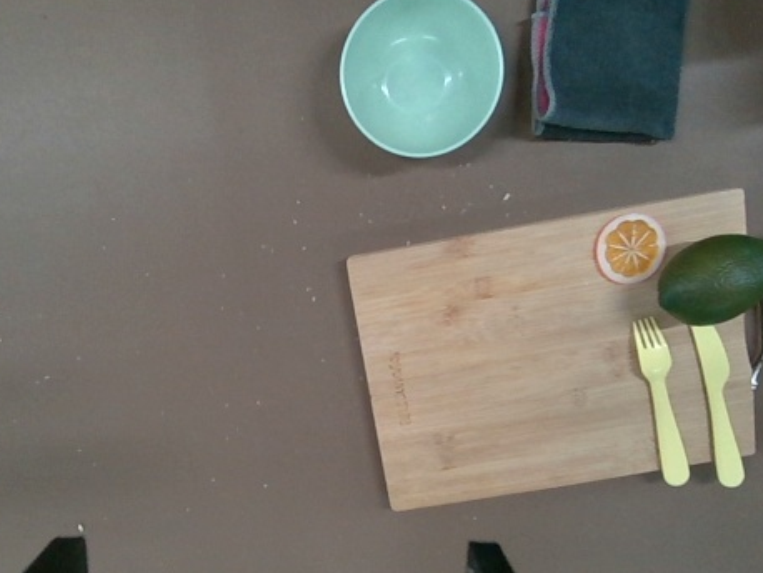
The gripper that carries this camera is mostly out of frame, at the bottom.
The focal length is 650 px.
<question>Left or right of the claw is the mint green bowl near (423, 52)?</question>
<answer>right</answer>
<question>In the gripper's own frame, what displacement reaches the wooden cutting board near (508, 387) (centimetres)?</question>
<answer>17.3 right, 4.2 down, 39.2 forward</answer>
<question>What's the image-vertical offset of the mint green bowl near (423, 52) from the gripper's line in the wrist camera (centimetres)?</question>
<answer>22.9 up</answer>
